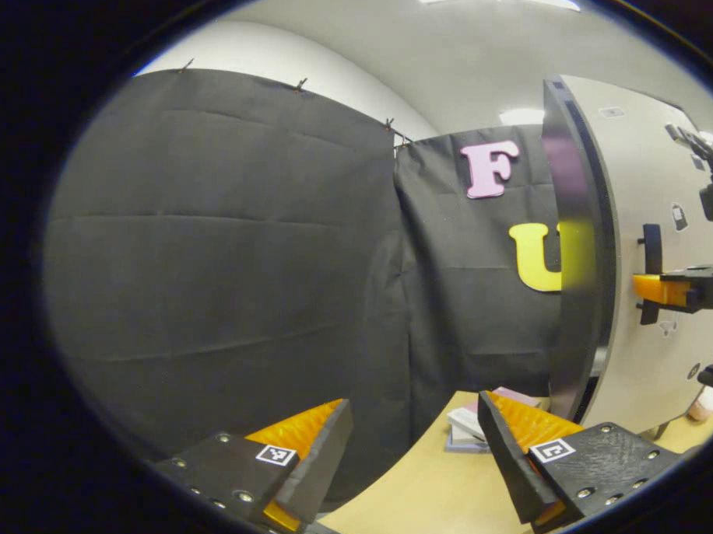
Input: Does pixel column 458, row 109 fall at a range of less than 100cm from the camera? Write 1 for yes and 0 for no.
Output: 0
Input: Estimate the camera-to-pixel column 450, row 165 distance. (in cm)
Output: About 109.1cm
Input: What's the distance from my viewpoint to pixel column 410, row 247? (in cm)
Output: About 113.2cm
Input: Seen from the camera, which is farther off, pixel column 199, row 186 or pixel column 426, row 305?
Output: Pixel column 426, row 305
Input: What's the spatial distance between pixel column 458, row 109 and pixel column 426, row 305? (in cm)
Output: About 268.5cm
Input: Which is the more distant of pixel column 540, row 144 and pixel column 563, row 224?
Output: Pixel column 540, row 144
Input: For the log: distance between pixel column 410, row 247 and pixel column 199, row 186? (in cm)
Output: About 92.0cm
